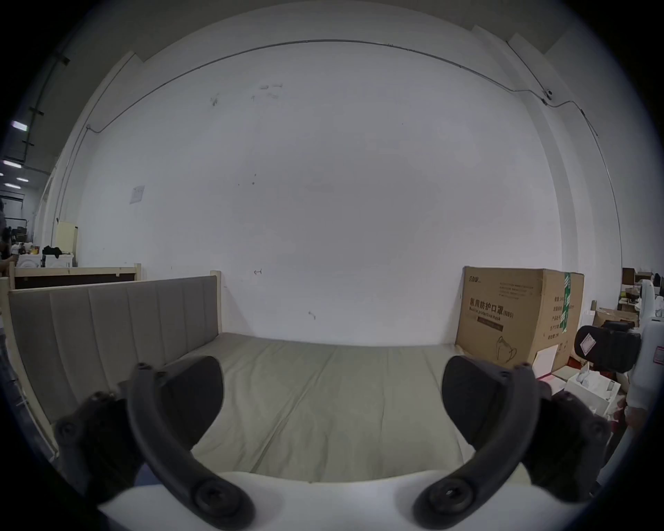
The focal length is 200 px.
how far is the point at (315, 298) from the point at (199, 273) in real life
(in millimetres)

Straight line: 785mm.

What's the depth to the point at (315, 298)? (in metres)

The camera is 1.086m from the point at (315, 298).

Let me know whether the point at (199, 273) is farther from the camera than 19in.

Yes

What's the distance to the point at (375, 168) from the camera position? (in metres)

Its depth is about 1.074m.

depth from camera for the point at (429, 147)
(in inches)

41.7in or so.

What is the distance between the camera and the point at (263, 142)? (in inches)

Its depth is about 43.0in.

